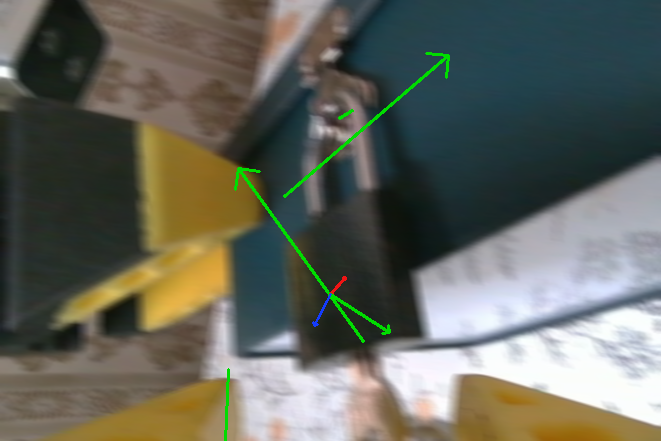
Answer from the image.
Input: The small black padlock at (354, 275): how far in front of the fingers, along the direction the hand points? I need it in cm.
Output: 0.9 centimetres
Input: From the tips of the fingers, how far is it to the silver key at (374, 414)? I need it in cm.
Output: 0.7 centimetres
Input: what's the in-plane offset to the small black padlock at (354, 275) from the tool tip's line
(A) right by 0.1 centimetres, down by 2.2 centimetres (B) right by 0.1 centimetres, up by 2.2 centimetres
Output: B
